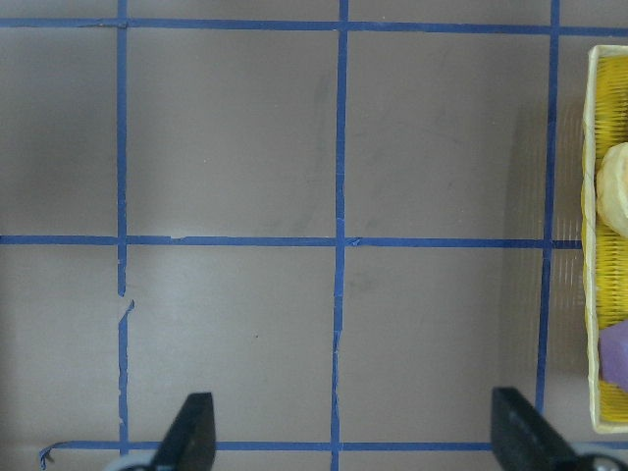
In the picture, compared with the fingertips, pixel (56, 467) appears lower.
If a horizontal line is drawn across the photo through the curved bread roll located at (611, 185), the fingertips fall below it.
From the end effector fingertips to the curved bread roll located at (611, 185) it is 17.3 inches.
